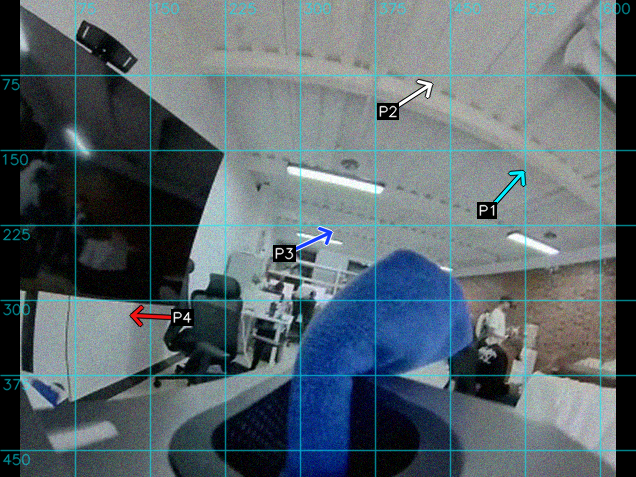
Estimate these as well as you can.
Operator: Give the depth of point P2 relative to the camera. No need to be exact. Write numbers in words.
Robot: One hundred forty-nine centimetres
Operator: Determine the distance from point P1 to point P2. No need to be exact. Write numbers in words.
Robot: One hundred fifty centimetres
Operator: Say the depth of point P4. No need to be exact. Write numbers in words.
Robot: One hundred forty-two centimetres
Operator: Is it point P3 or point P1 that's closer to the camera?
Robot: Point P1
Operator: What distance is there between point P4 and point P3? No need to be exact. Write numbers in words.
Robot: Three hundred seventy-five centimetres
